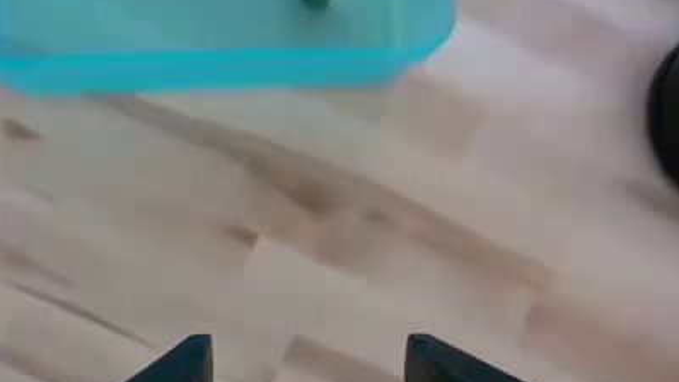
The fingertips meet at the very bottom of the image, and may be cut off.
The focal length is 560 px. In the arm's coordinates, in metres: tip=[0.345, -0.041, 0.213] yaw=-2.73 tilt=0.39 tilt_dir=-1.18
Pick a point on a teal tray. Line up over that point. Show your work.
Teal tray: pixel (57, 28)
Spot straight below the gripper: (283, 313)
Offset right in the picture ≈ -0.136 m
Offset up in the picture ≈ 0.168 m
Picture right, in the arm's axes = (cos(yaw), sin(yaw)) = (cos(-2.73), sin(-2.73)) = (-0.916, -0.400)
Picture up, in the arm's axes = (-sin(yaw), cos(yaw)) = (0.400, -0.916)
Move = offset right × picture right + offset up × picture up = -0.136 × (-0.916, -0.400) + 0.168 × (0.400, -0.916) = (0.192, -0.099) m
Target = tip + move = (0.345, -0.041) + (0.192, -0.099) = (0.537, -0.140) m
Distance to move = √(0.192² + (-0.099)²) = 0.216 m
Already lined up (within 0.02 m)? 0.216 ≥ 0.02, so no
